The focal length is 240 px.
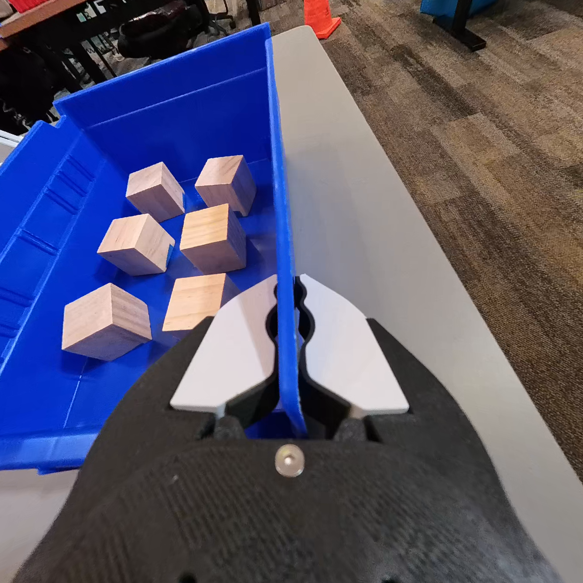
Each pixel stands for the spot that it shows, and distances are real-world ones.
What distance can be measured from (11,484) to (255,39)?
38.8 centimetres

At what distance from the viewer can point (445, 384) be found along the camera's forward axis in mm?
141

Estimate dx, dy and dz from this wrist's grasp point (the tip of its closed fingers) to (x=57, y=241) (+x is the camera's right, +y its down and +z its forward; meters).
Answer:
(-0.196, -0.035, 0.059)

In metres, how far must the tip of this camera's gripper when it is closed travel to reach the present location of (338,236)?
0.09

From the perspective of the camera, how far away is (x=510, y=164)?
3.430 feet

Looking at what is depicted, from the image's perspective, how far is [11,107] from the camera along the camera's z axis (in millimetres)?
1434

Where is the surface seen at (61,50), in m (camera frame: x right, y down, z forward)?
(-1.133, -1.185, 1.204)

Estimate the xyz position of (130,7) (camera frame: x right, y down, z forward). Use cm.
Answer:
(-75.9, -134.0, 115.5)

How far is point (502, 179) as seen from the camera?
1.02 m

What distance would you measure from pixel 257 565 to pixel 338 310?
0.250ft

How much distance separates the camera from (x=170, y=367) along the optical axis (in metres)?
0.07

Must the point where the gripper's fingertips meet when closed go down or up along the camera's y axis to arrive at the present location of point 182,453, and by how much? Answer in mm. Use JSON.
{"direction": "down", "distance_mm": 41}

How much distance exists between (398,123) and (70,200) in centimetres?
161.0

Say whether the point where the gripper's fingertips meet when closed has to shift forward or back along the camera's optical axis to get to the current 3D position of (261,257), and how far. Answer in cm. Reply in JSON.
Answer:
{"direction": "forward", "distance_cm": 6.9}

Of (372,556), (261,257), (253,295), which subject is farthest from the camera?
(261,257)

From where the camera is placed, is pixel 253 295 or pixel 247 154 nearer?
pixel 253 295

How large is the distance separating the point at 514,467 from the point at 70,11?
2.04 metres

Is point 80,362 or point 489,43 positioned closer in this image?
point 80,362

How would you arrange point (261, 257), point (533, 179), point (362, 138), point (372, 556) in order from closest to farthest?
point (372, 556), point (261, 257), point (362, 138), point (533, 179)

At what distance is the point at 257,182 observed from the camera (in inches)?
10.45

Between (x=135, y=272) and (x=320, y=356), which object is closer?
(x=320, y=356)

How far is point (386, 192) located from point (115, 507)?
0.25m

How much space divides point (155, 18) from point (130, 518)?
2325mm

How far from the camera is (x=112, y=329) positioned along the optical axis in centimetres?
16.9

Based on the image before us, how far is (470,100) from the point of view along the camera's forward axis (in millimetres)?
1293

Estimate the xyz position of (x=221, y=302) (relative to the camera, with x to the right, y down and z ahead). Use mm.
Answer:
(-45, 7, 158)

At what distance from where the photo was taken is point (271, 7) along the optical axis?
112.52 inches
